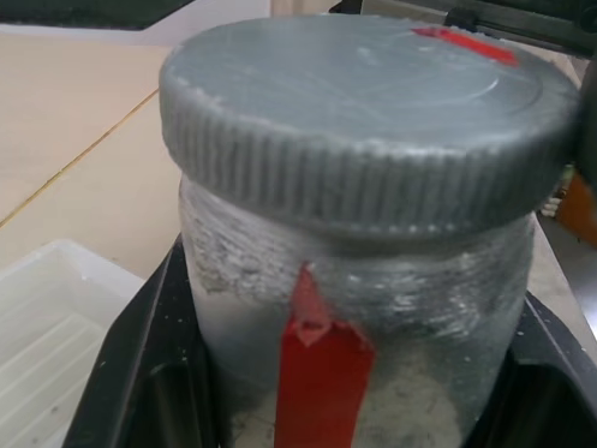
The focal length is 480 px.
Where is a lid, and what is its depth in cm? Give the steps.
Pixel: (288, 142)
Opposite edges: (161, 99), (569, 150)
Size in the image = √((569 − 161)² + (150 − 99)²) = 411 px
Actual size ≈ 4.7 cm
Distance = focal length × actual size / size in the image = 480 × 4.7 / 411 = 5.5 cm
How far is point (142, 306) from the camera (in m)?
0.069
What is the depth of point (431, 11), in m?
0.097
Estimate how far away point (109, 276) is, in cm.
24.7
